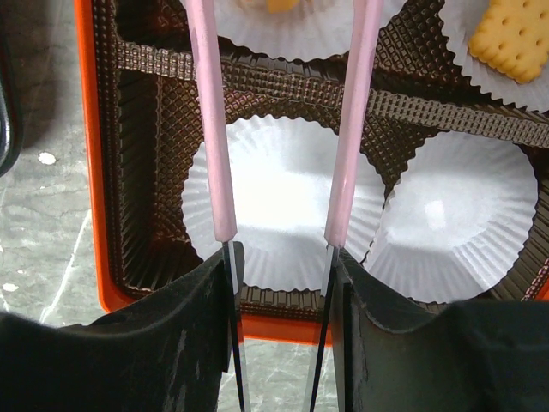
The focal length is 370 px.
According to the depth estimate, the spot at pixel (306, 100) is 13.0 cm from the camera.
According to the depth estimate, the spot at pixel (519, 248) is 17.6 cm from the camera.
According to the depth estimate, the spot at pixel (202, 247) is 18.4 cm from the camera.
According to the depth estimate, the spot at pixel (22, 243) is 21.7 cm from the camera.
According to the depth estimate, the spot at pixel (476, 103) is 13.5 cm from the camera.
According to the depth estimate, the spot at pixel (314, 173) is 18.3 cm from the camera.
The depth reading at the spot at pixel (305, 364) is 26.4 cm.
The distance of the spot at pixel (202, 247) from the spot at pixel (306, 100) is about 9.1 cm.
